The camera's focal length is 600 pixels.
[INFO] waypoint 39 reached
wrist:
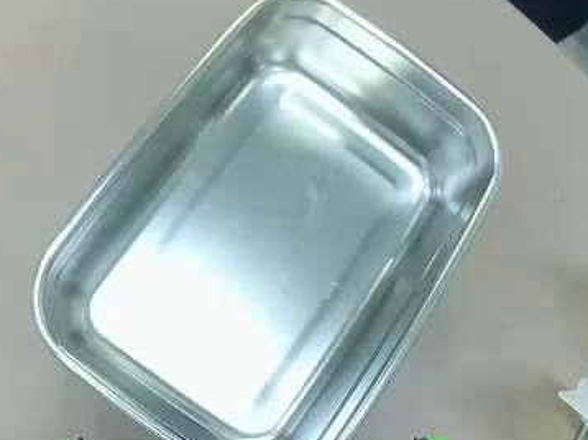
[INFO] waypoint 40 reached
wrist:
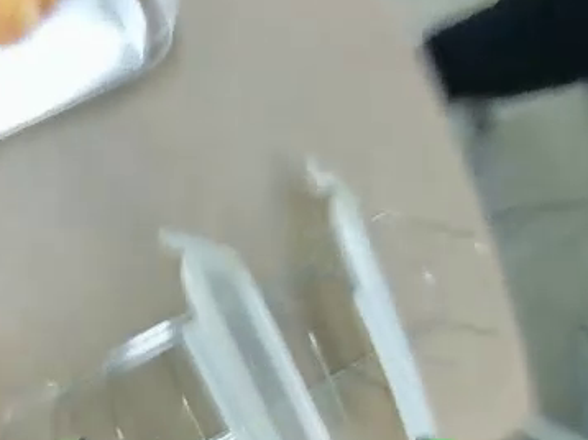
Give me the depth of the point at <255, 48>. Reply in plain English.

Looks like 38.9 centimetres.

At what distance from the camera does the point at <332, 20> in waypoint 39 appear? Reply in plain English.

Roughly 25.4 centimetres.

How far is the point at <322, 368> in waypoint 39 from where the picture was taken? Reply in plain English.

It's roughly 26.0 centimetres from the lens.

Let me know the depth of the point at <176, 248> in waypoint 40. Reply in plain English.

37.5 centimetres.

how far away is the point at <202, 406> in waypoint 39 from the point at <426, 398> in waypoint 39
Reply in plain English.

approx 10.7 centimetres

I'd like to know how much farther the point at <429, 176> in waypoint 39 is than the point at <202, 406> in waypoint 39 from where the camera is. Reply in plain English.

I'd say 5.3 centimetres.

